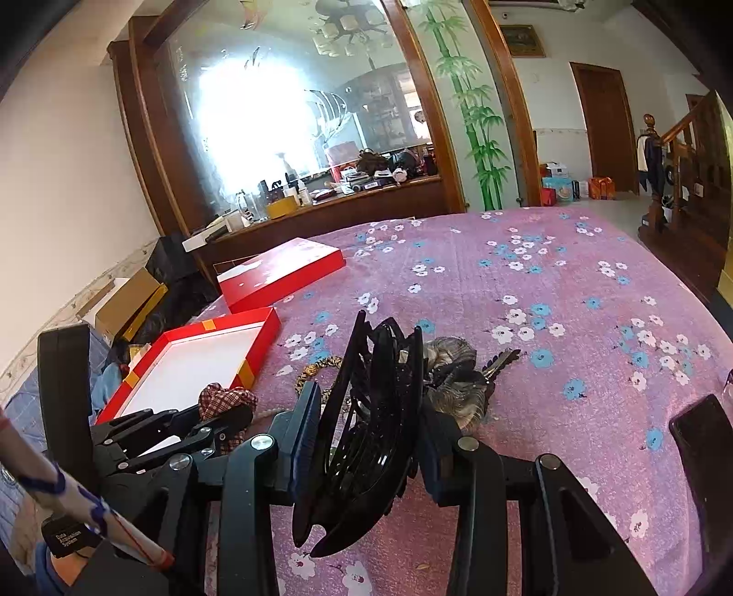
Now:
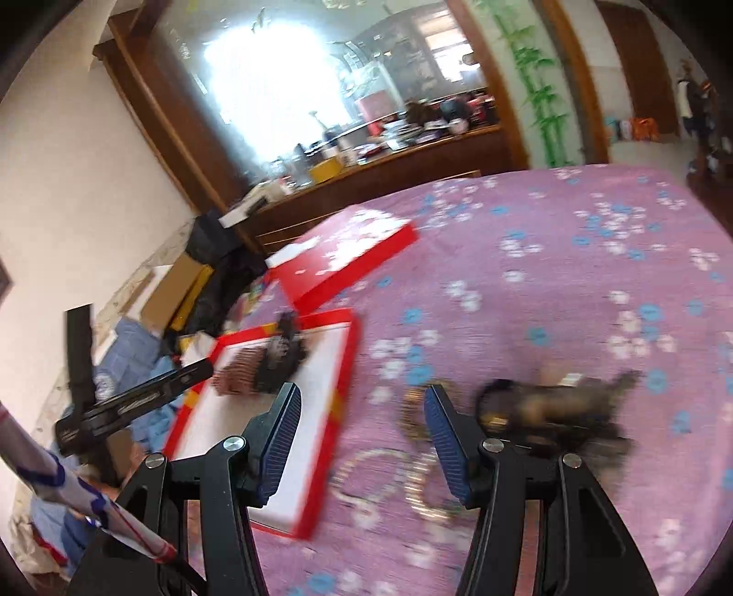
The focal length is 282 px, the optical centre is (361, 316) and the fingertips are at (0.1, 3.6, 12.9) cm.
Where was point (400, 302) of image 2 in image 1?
[315, 308]
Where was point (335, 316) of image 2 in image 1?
[259, 313]
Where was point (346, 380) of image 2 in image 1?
[260, 362]
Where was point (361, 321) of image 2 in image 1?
[282, 322]
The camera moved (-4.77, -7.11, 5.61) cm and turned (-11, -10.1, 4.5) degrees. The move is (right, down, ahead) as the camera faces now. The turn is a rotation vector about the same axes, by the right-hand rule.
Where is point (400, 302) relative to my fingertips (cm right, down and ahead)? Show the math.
Match in image 1: (315, 308)
Lens distortion: small
Without the rotation = (315, 308) rotated by (11, 10.1, -4.5) degrees = (362, 255)
Parallax in y = 255 - 302 = -47 px
Pixels from centre = 255 - 316 = -61 px
Depth = (focal length × move down - pixels from centre × move ahead) / parallax = (282 × (-7.11) - (-61) × 5.61) / (-47) = (-2005.02 - (-342.21)) / (-47) = -1662.81 / (-47) = 35.4 cm
Right of the camera = (x - centre x) × depth / focal length = (400 - 361) × 35.4 / 282 = 4.9 cm
Down from the camera = (y - centre y) × depth / focal length = (302 - 316) × 35.4 / 282 = -1.8 cm
From the fingertips = (right, down, depth) - fingertips = (4.9, -1.8, 35.4) - (0.1, 3.6, 12.9) = (4.8, -5.4, 22.5) cm
Is that point where the fingertips would close? no
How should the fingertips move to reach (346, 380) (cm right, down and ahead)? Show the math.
Match in image 1: (260, 362)
Lens distortion: small
Without the rotation = (260, 362) rotated by (11, 10.1, -4.5) degrees = (316, 312)
Parallax in y = 312 - 380 = -68 px
Pixels from centre = 312 - 316 = -4 px
Depth = (focal length × move down - pixels from centre × move ahead) / parallax = (282 × (-7.11) - (-4) × 5.61) / (-68) = (-2005.02 - (-22.44)) / (-68) = -1982.58 / (-68) = 29.2 cm
Right of the camera = (x - centre x) × depth / focal length = (346 - 361) × 29.2 / 282 = -1.6 cm
Down from the camera = (y - centre y) × depth / focal length = (380 - 316) × 29.2 / 282 = 6.6 cm
From the fingertips = (right, down, depth) - fingertips = (-1.6, 6.6, 29.2) - (0.1, 3.6, 12.9) = (-1.7, 3.0, 16.3) cm
Is that point where the fingertips would close? no
